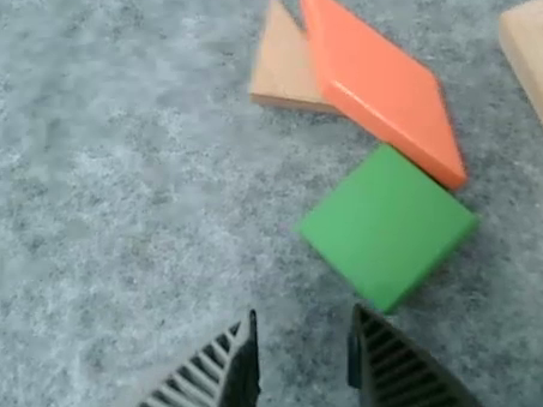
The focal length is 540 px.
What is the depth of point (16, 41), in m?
0.18
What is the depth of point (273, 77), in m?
0.16
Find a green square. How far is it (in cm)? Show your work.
Position in the image: (386, 226)
Edges: (339, 273), (432, 180)
Apparent span = sqrt((432 - 339)^2 + (273 - 180)^2) = 132 px
True span ≈ 3.4 cm
Depth = focal length * true span / apparent span = 540 * 3.4 / 132 = 13.9 cm
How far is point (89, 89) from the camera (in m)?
0.17
